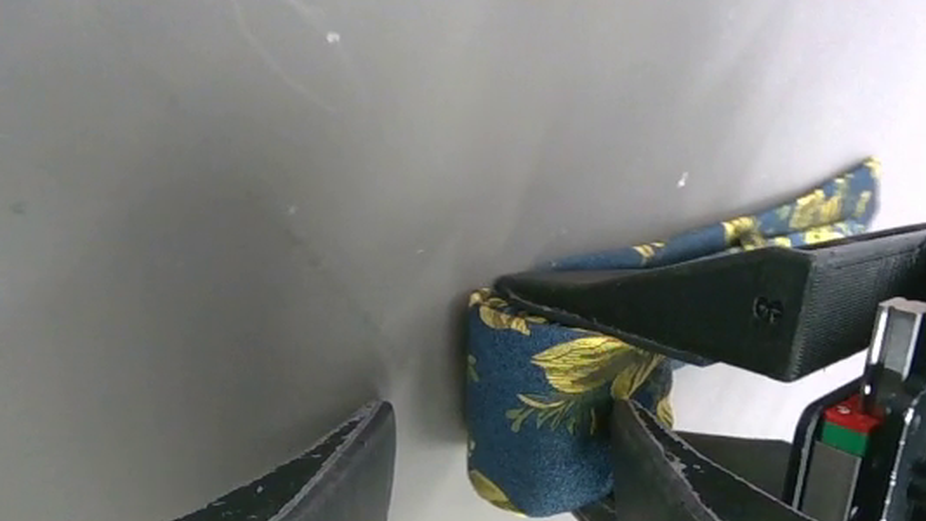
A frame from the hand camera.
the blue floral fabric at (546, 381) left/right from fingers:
Right 10 millimetres.
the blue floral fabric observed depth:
140 millimetres.
